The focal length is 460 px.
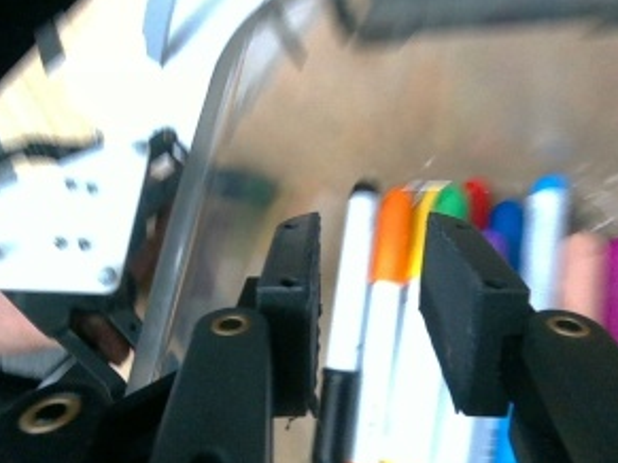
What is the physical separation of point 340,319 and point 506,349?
136mm

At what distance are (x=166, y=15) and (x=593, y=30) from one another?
273 millimetres

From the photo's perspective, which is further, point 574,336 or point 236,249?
point 236,249

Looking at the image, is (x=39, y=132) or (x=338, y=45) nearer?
(x=338, y=45)

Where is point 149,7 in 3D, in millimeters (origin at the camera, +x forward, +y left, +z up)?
(321, 109, 155)

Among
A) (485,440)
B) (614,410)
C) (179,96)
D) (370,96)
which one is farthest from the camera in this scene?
(179,96)

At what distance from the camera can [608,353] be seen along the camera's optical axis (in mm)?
63

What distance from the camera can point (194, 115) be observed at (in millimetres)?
320

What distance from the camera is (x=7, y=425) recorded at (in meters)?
0.056

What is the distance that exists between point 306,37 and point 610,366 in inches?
5.33

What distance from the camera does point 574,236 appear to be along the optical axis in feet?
0.639

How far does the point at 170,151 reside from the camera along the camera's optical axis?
0.807ft

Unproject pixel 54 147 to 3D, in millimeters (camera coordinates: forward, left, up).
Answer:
(184, 100, 33)

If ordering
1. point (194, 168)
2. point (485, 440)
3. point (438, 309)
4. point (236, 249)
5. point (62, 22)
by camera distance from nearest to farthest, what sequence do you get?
point (438, 309), point (194, 168), point (485, 440), point (236, 249), point (62, 22)

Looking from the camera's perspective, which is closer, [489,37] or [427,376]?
[489,37]

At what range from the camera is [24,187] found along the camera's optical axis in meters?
0.162

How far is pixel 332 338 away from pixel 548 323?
14.3cm

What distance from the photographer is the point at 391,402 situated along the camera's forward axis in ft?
0.654

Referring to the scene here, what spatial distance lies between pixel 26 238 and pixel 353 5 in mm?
133

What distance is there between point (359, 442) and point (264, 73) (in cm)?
15.4

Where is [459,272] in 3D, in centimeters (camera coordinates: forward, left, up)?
(8.3, -2.7, -0.7)

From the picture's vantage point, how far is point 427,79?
23.2cm

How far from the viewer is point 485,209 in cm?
21.4
